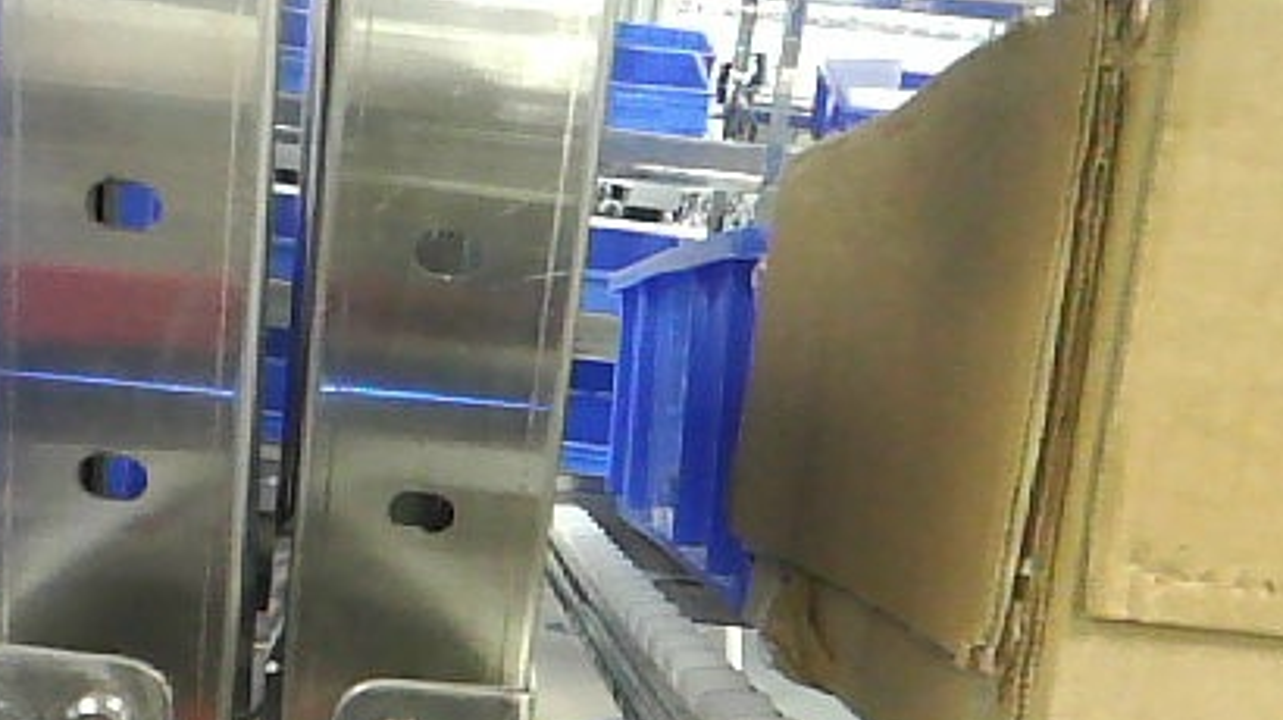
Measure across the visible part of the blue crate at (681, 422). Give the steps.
Real size ~ 15.1 cm
Endpoints: (676, 546), (690, 246)
Apparent size = sqrt((690 - 676)**2 + (546 - 246)**2) = 300 px
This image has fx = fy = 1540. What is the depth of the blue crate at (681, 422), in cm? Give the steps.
Distance = focal length * real size / apparent size = 1540 * 15.1 / 300 = 77.5 cm
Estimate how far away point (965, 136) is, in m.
0.400
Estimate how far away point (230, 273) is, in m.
0.265
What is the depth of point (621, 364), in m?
1.012
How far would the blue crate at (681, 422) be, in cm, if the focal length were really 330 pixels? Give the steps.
Distance = focal length * real size / apparent size = 330 * 15.1 / 300 = 16.6 cm
